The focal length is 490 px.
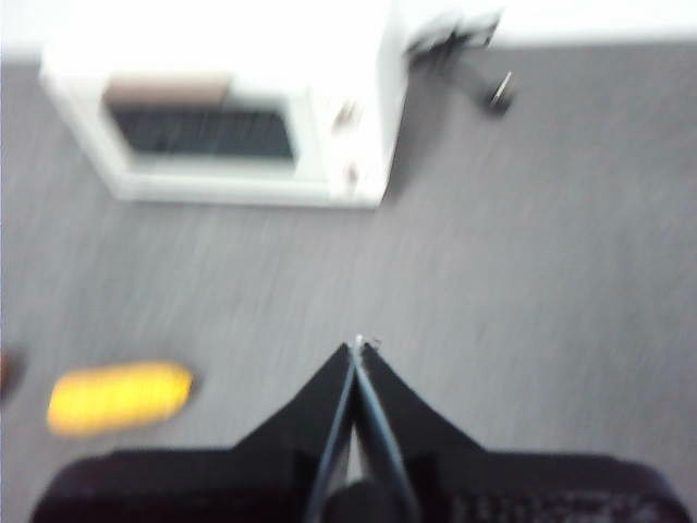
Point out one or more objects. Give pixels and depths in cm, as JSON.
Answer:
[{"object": "cob", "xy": [118, 394], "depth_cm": 46.4}, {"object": "oven", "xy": [229, 119], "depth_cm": 53.8}]

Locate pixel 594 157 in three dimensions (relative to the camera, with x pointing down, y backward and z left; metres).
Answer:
(-0.133, -0.642, -0.308)

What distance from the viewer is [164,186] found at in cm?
63.5

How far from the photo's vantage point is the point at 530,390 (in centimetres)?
46.3

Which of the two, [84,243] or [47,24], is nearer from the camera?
[84,243]

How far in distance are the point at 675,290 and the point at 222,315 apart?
1.584 ft

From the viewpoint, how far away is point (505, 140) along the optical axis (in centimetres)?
68.1

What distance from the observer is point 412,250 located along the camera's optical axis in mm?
580

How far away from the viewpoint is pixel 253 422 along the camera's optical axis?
18.69 inches

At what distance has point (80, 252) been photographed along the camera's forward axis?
2.079ft

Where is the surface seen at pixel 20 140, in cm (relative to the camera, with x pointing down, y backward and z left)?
(-19.4, -79.5, 54.5)

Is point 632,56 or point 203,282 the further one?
point 632,56

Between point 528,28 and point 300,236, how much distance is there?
509 millimetres

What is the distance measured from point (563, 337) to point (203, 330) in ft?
1.244

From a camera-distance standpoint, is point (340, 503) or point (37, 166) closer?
point (340, 503)

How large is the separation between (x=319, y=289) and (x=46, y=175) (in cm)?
48.0

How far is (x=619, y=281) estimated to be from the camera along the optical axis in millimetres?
523

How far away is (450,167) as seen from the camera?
66.0cm
